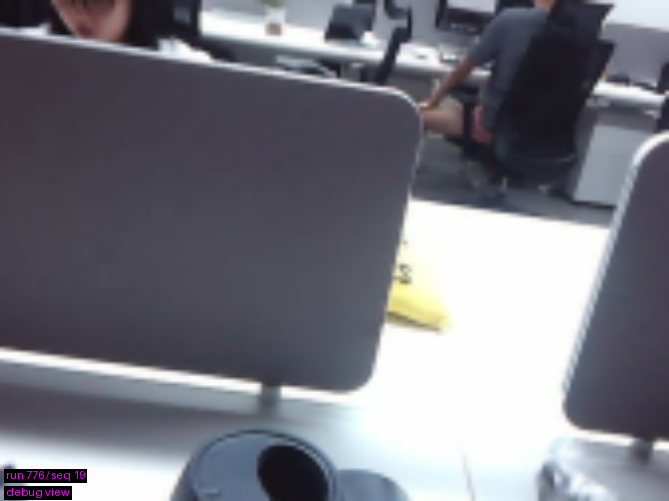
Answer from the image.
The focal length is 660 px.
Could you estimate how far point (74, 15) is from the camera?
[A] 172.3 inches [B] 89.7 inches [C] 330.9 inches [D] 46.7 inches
[D]
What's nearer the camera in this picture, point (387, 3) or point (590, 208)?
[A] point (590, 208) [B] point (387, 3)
[B]
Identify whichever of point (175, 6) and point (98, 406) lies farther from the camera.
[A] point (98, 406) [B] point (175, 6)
[B]
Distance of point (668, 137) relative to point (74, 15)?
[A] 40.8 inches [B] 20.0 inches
[A]
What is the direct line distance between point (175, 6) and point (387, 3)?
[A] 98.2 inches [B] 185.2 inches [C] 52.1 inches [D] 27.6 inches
[C]
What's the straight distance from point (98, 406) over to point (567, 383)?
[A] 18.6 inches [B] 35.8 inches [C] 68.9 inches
[A]
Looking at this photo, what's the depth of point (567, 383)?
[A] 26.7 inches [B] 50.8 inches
[A]
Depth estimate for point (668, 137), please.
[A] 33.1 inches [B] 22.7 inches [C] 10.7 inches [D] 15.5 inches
[B]
